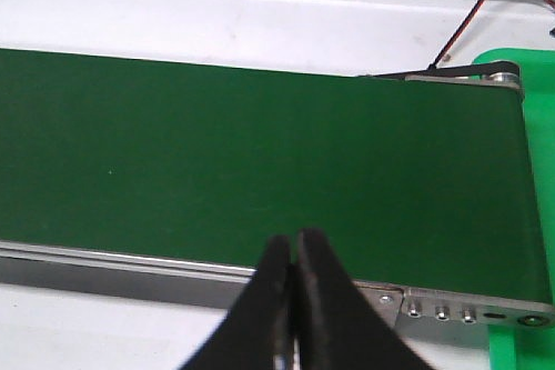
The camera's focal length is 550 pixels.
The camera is 35 cm above the table.
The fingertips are 24 cm off the table.
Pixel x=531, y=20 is 0 cm above the table.
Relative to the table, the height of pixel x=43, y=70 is 7 cm.
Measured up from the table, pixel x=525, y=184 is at 6 cm.
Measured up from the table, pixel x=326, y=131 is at 6 cm.
